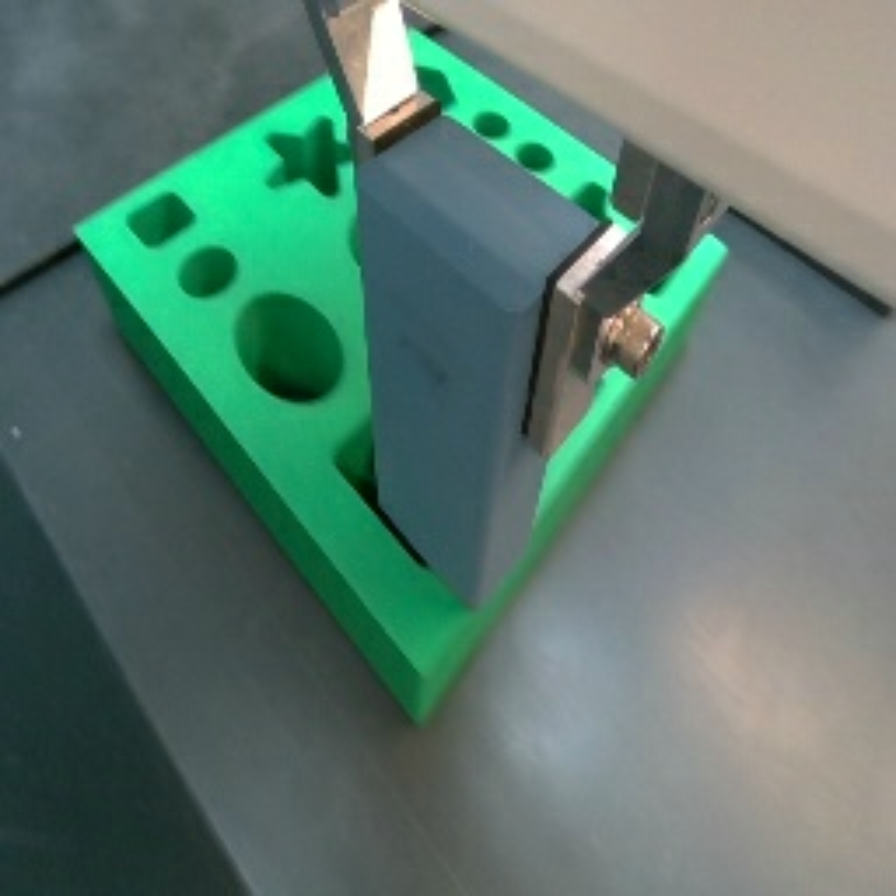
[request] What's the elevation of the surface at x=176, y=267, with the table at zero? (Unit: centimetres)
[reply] Approximately 4.9 centimetres
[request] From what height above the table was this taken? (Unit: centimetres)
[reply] Approximately 22.2 centimetres
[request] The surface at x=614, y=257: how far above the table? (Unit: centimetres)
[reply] Approximately 15.5 centimetres
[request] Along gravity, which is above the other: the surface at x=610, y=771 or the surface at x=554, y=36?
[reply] The surface at x=554, y=36
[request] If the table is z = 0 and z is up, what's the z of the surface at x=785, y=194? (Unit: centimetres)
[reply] Approximately 18.5 centimetres
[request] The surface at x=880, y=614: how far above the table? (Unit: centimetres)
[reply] Approximately 0.0 centimetres
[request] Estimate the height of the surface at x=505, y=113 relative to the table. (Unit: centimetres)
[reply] Approximately 5.1 centimetres
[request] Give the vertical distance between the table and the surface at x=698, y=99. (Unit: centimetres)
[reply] Approximately 18.8 centimetres
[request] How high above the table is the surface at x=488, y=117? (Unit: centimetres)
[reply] Approximately 4.7 centimetres
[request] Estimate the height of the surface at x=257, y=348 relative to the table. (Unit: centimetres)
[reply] Approximately 2.9 centimetres
